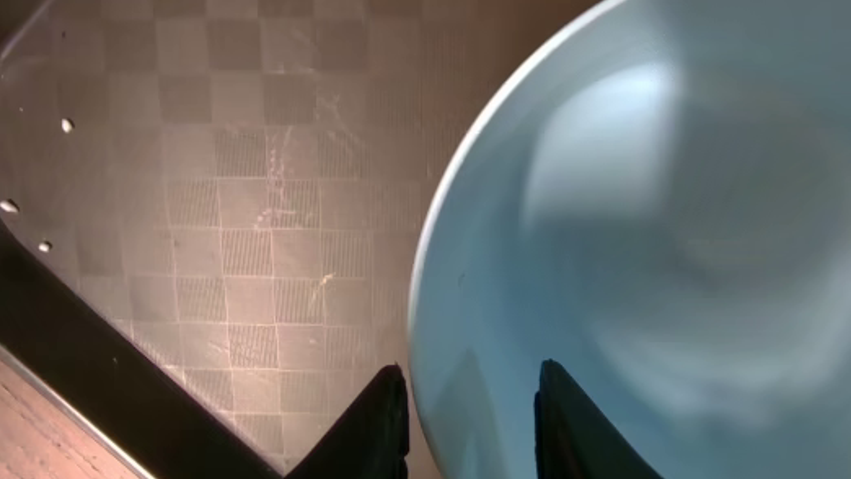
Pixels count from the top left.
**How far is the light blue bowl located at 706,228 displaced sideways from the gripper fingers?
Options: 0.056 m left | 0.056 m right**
0.056 m right

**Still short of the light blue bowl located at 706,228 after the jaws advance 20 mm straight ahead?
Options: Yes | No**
Yes

